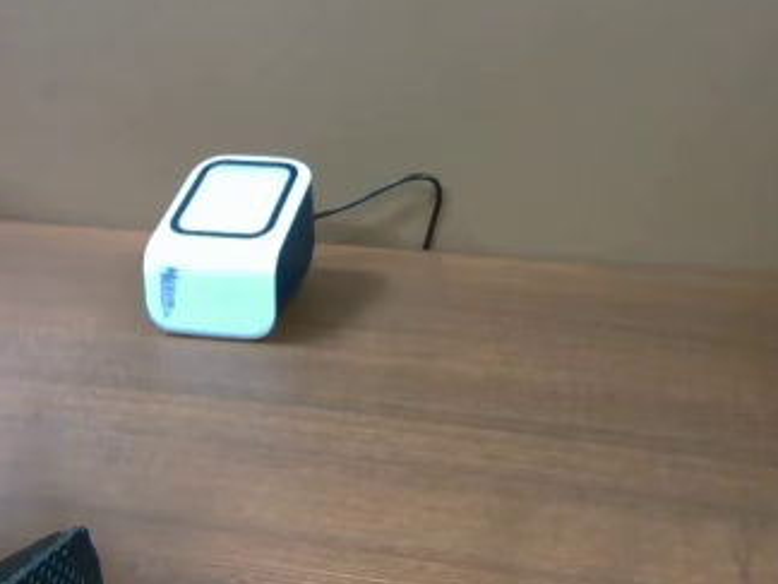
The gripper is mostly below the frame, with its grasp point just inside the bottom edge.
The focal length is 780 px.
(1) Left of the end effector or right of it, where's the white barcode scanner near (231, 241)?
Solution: Left.
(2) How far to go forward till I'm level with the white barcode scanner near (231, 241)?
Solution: 38.6 cm.
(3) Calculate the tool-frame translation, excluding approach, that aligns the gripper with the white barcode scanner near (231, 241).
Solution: 15.5 cm left / 10.7 cm down.
